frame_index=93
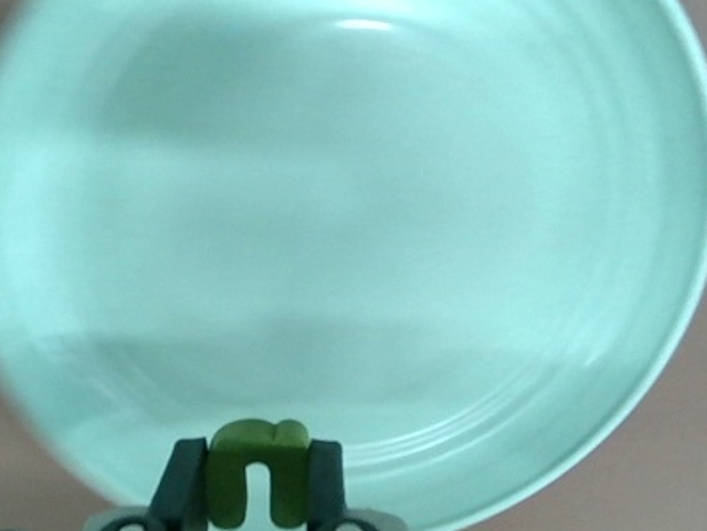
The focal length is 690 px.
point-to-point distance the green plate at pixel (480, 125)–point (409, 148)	2.1 centimeters.
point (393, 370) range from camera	22.1 centimeters.
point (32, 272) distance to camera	17.8 centimeters.
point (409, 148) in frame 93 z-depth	19.4 centimeters.
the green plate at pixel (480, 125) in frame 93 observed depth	19.4 centimeters.
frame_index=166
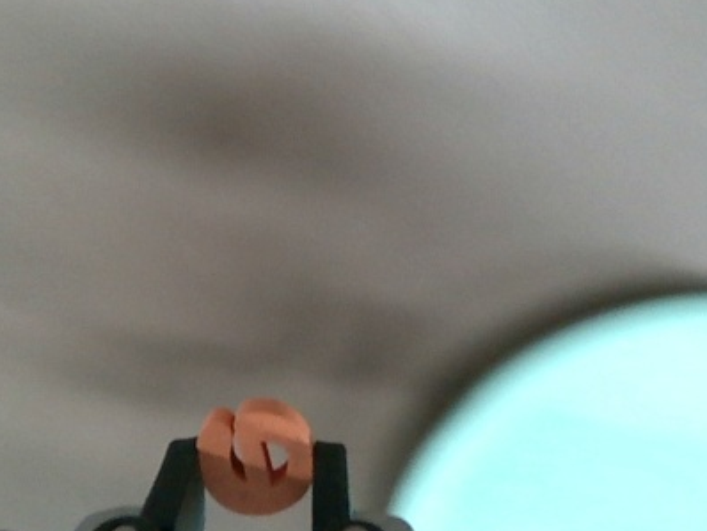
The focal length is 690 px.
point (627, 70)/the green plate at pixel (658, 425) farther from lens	The green plate at pixel (658, 425).
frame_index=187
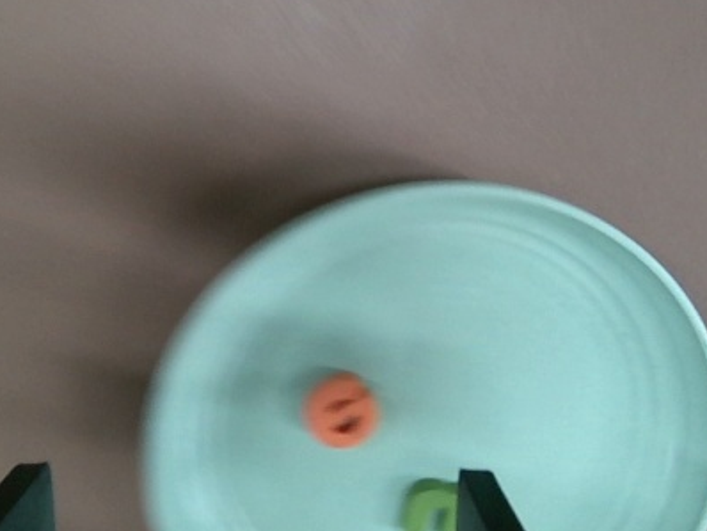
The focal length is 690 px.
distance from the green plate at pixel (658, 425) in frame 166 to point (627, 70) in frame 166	12.2 centimeters.
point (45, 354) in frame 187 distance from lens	24.6 centimeters.
